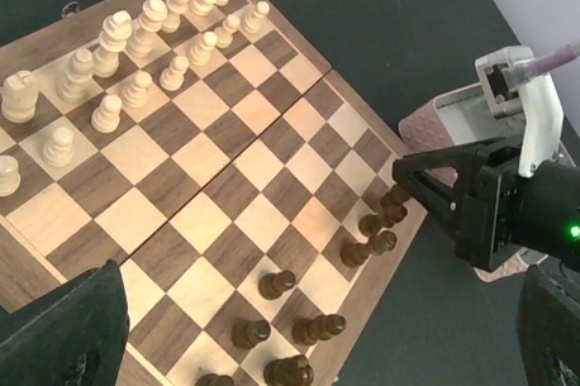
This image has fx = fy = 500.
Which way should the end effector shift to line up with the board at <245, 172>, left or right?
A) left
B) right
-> A)
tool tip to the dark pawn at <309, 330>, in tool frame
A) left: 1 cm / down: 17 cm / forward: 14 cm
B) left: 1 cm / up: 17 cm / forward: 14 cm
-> A)
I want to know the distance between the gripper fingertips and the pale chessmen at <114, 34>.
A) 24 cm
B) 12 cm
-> A)
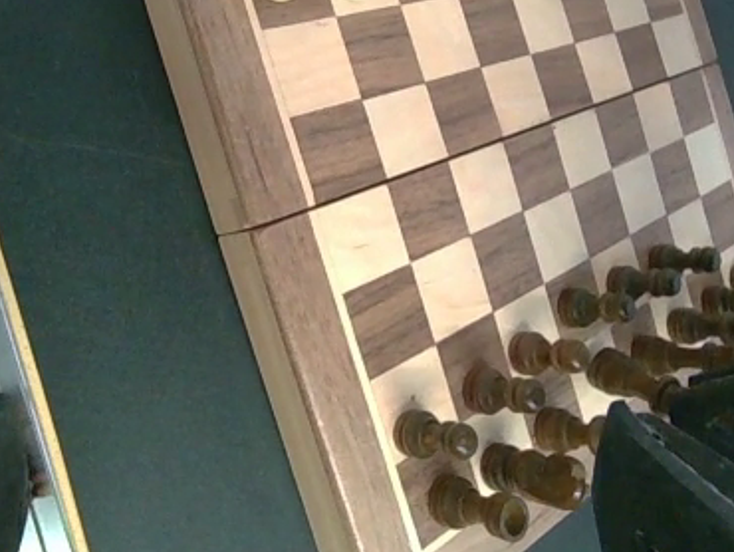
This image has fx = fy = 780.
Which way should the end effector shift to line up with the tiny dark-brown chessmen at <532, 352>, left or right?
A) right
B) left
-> A)
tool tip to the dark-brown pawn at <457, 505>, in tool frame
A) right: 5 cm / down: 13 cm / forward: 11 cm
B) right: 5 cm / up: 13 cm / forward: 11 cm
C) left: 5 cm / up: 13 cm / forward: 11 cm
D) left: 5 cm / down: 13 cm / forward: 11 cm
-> A)
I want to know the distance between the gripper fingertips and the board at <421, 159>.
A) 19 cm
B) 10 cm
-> A)
